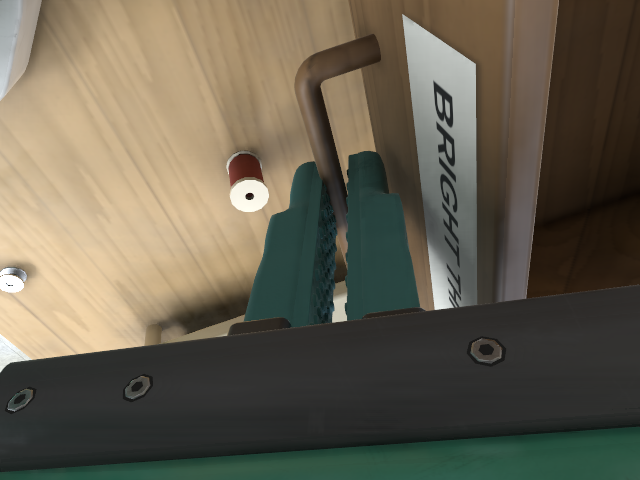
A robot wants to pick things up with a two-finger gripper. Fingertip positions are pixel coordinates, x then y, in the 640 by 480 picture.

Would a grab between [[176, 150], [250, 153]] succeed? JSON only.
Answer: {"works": false, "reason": "finger_hits_object"}

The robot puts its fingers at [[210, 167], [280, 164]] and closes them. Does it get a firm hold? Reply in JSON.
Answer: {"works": true}

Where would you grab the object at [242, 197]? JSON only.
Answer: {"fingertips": [[214, 180], [276, 170]]}

